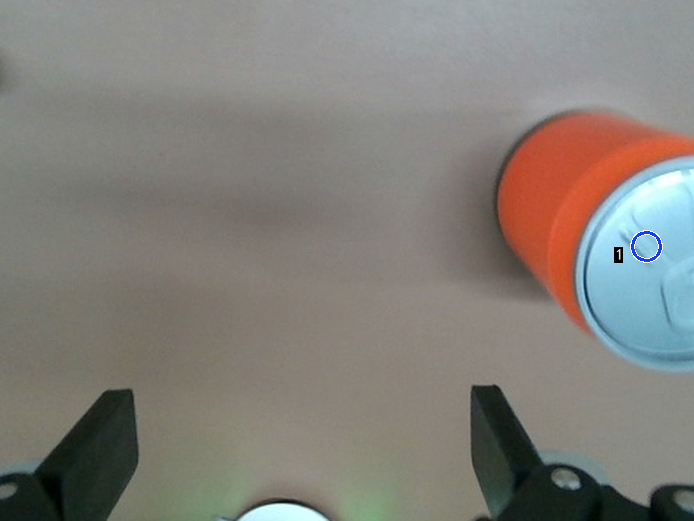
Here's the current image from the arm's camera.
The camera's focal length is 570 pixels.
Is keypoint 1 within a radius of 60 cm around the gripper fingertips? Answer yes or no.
Yes
